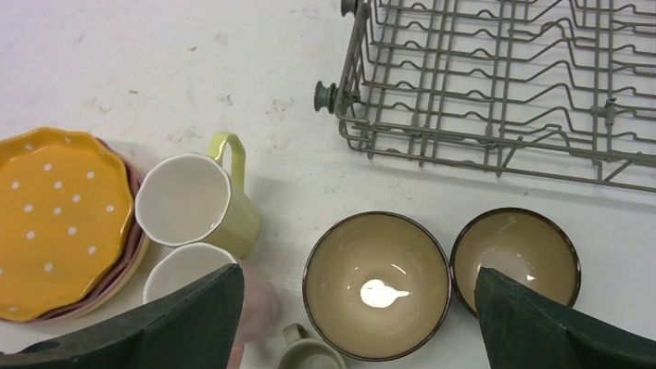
> Seen from the wrist camera, if a straight sideways move brings the gripper against the pale yellow mug, which side of the pale yellow mug, left or right, gets touched?
1) left
2) right
2
> Which way should the pale yellow mug slide to reach the farther side edge of the photo, left or right?
1) left
2) right
2
